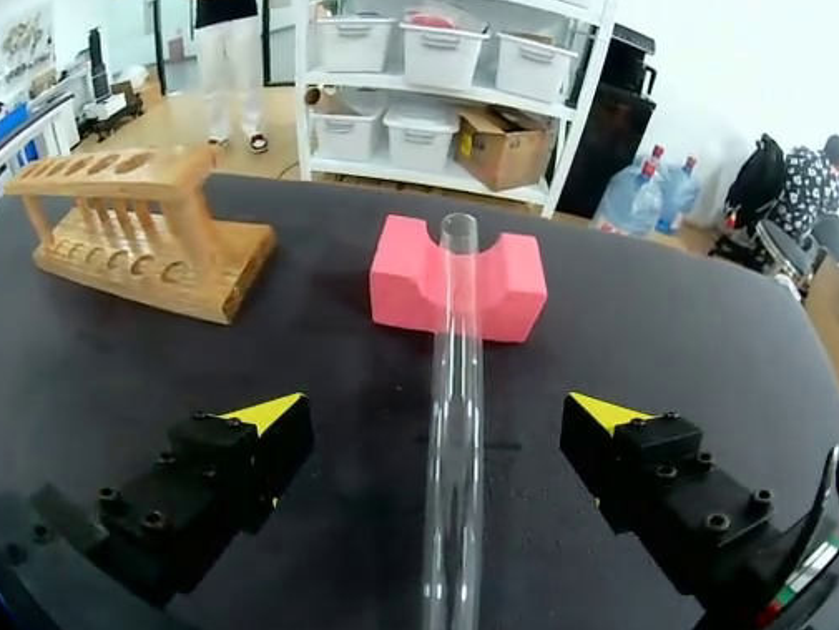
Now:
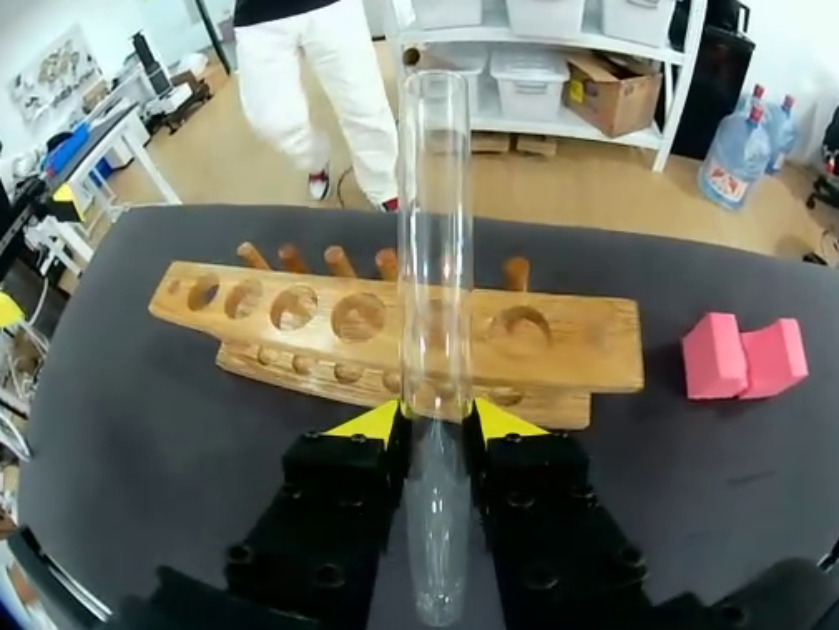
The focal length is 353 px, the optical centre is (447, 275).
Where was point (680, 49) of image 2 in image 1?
[572, 105]
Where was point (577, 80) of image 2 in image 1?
[467, 133]
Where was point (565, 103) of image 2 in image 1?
[453, 156]
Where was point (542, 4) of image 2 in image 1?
[437, 54]
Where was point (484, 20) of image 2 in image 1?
[385, 68]
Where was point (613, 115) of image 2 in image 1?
[497, 168]
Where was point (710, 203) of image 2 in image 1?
hidden
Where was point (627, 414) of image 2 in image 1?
[282, 323]
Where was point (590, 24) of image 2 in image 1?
[482, 76]
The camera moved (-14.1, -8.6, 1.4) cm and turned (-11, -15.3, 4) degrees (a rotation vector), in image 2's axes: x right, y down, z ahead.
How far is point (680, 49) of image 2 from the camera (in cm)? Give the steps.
Same point in image 1: (572, 105)
Lens distortion: too large to triangulate
Depth by eye ~ 91.3 cm
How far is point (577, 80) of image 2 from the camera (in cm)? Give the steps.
Same point in image 1: (467, 133)
Lens distortion: too large to triangulate
Depth by eye ~ 120.5 cm
